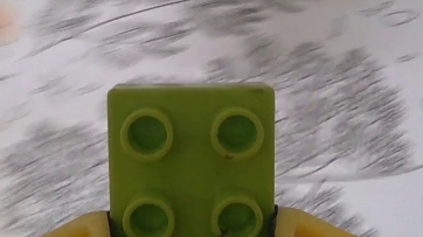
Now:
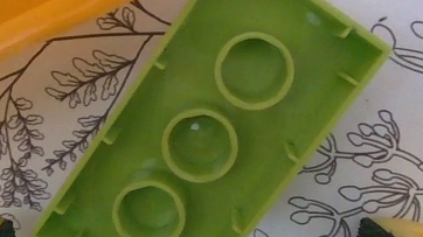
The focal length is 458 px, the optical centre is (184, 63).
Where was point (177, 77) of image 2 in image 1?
out of view
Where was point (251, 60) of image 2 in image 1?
out of view
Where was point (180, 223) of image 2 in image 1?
out of view
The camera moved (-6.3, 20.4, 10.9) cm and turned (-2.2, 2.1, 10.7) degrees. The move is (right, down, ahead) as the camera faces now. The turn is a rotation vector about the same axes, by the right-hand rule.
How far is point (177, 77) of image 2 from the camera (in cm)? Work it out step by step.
Match in image 1: out of view, so can't triangulate
Depth by eye ≈ 8.0 cm
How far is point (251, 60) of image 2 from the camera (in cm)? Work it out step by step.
Match in image 1: out of view, so can't triangulate
Depth by eye ≈ 7.8 cm
